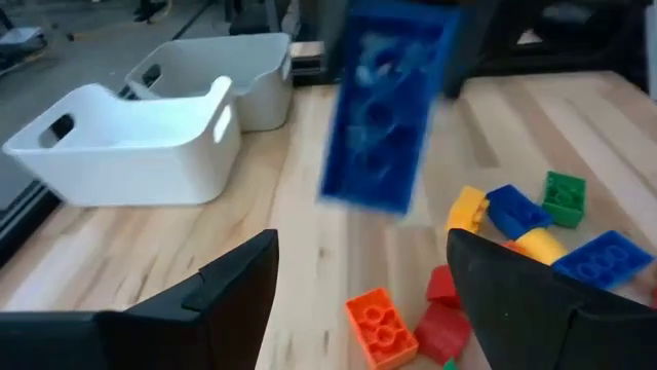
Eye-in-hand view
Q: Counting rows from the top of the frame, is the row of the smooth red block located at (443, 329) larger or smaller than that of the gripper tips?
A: Larger.
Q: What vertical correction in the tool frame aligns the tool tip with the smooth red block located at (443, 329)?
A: 4.2 inches down.
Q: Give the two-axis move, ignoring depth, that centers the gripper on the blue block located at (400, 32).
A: 0.4 inches right; 2.6 inches up.
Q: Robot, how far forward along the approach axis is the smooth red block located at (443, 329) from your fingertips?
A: 3.0 inches.
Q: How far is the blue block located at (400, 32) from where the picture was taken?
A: 4.0 inches.
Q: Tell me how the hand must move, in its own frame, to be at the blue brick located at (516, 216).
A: 5.8 inches right; 2.5 inches down; 6.3 inches forward.
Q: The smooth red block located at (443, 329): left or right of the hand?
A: Right.
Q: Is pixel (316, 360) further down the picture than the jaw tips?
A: Yes.
